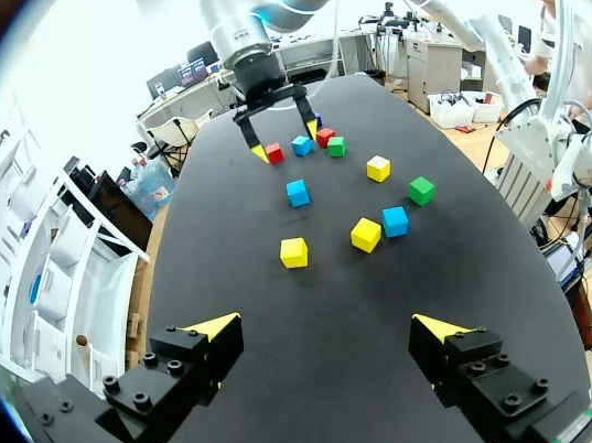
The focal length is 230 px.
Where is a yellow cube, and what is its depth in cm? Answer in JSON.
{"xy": [366, 233], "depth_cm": 30.5}
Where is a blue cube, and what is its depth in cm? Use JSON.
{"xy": [396, 223], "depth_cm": 30.5}
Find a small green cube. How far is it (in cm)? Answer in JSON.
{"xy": [337, 144], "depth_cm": 43.5}
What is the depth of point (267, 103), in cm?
34.3
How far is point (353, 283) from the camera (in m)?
0.298
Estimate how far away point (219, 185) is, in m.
0.486
